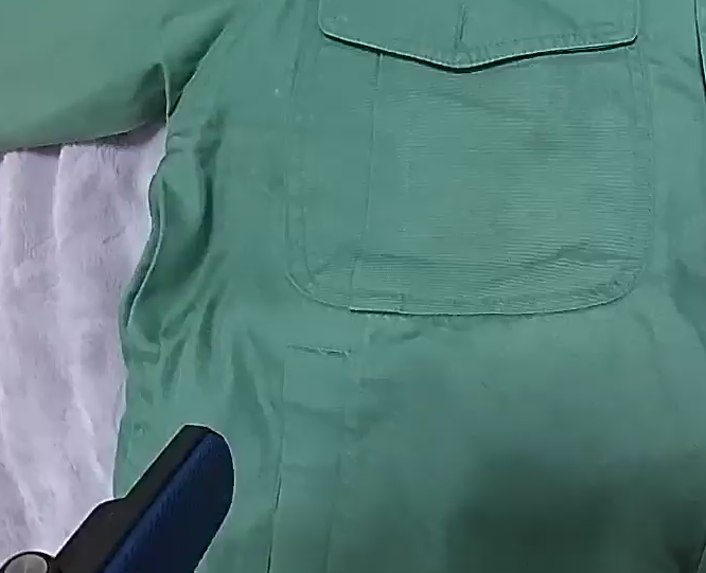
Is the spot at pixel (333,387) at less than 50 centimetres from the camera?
Yes.

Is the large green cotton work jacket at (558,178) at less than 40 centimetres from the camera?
Yes.

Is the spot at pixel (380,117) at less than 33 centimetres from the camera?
Yes.

